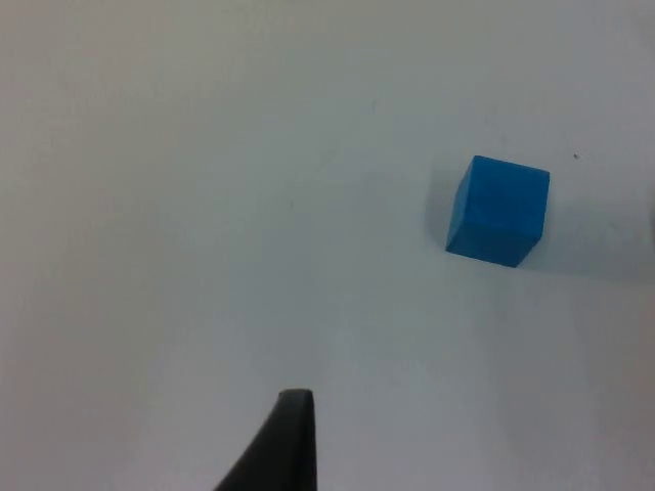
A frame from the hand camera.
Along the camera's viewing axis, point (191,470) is 36 cm out.
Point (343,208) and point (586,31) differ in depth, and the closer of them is point (343,208).
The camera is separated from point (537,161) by 46 cm.
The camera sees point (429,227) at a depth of 44 cm.
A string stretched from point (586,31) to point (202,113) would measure 32 cm.
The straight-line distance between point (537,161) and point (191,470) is 32 cm.
